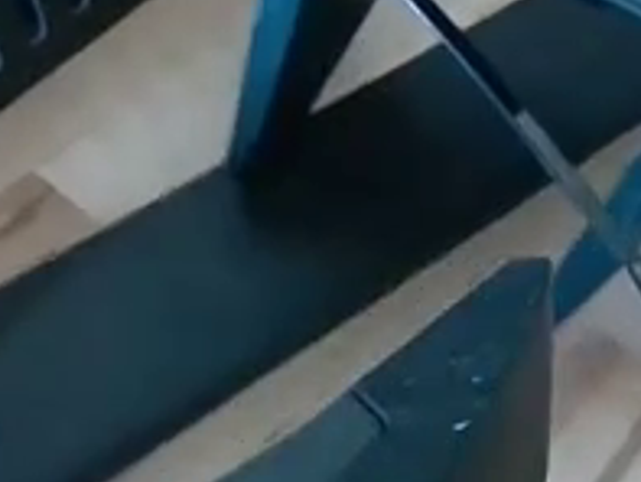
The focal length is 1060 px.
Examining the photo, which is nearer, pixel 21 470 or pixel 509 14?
pixel 21 470

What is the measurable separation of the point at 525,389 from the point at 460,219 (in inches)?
7.24

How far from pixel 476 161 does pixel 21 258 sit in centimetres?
11.0

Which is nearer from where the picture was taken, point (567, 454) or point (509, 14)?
point (567, 454)

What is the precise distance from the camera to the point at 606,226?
0.217 meters

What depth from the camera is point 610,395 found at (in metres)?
0.239

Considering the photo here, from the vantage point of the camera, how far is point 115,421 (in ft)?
0.802

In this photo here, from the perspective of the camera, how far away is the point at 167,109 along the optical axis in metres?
0.291

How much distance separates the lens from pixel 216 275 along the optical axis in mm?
262

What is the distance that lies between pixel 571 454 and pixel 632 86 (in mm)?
110

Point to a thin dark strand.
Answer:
(558, 174)

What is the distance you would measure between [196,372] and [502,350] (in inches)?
6.81

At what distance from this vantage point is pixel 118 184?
27.9 cm

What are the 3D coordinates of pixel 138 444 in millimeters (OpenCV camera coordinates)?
(-36, 42, 242)

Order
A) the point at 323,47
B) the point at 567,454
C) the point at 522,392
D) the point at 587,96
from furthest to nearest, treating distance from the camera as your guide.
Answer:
the point at 587,96, the point at 323,47, the point at 567,454, the point at 522,392

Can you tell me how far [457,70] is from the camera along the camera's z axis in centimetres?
29.3

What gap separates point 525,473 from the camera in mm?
88

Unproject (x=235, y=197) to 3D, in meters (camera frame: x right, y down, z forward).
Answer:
(-0.019, -0.011, 0.274)
